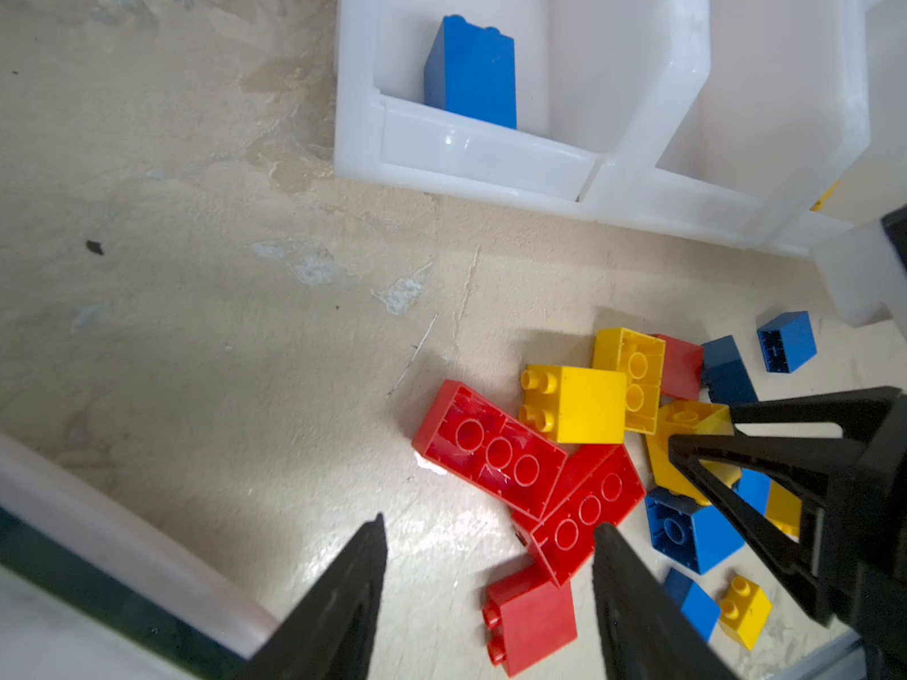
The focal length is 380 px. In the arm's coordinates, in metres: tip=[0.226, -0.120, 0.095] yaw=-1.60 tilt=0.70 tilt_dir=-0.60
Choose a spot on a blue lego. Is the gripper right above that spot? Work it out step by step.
Blue lego: at (787, 341)
Going straight down, the gripper lands at: (407, 469)
Gap right in the image ≈ 0.265 m
Gap up in the image ≈ 0.060 m
Image right, in the arm's axes = (cos(yaw), sin(yaw)) = (cos(-1.60), sin(-1.60)) = (-0.029, -1.000)
Image up, in the arm's axes = (-sin(yaw), cos(yaw)) = (1.000, -0.029)
Move = gap right * image right + gap up * image up = 0.265 * (-0.029, -1.000) + 0.060 * (1.000, -0.029) = (0.052, -0.267) m
Goal = tip + move = (0.226, -0.120) + (0.052, -0.267) = (0.278, -0.387) m
Distance to move = sqrt(0.052^2 + (-0.267)^2) = 0.272 m
Lined up (within 0.02 m)? 0.272 >= 0.02, so no
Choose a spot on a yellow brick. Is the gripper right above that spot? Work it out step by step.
Yellow brick: at (575, 400)
Going straight down, the gripper lands at: (407, 469)
Gap right in the image ≈ 0.069 m
Gap up in the image ≈ 0.028 m
Image right, in the arm's axes = (cos(yaw), sin(yaw)) = (cos(-1.60), sin(-1.60)) = (-0.029, -1.000)
Image up, in the arm's axes = (-sin(yaw), cos(yaw)) = (1.000, -0.029)
Move = gap right * image right + gap up * image up = 0.069 * (-0.029, -1.000) + 0.028 * (1.000, -0.029) = (0.026, -0.070) m
Goal = tip + move = (0.226, -0.120) + (0.026, -0.070) = (0.252, -0.190) m
Distance to move = sqrt(0.026^2 + (-0.070)^2) = 0.075 m
Lined up (within 0.02 m)? 0.075 >= 0.02, so no
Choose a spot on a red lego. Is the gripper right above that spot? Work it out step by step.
Red lego: at (470, 437)
Going straight down, the gripper lands at: (407, 469)
Gap right in the image ≈ 0.023 m
Gap up in the image ≈ 0.014 m
Image right, in the arm's axes = (cos(yaw), sin(yaw)) = (cos(-1.60), sin(-1.60)) = (-0.029, -1.000)
Image up, in the arm's axes = (-sin(yaw), cos(yaw)) = (1.000, -0.029)
Move = gap right * image right + gap up * image up = 0.023 * (-0.029, -1.000) + 0.014 * (1.000, -0.029) = (0.013, -0.023) m
Goal = tip + move = (0.226, -0.120) + (0.013, -0.023) = (0.239, -0.143) m
Distance to move = sqrt(0.013^2 + (-0.023)^2) = 0.026 m
Lined up (within 0.02 m)? 0.026 >= 0.02, so no
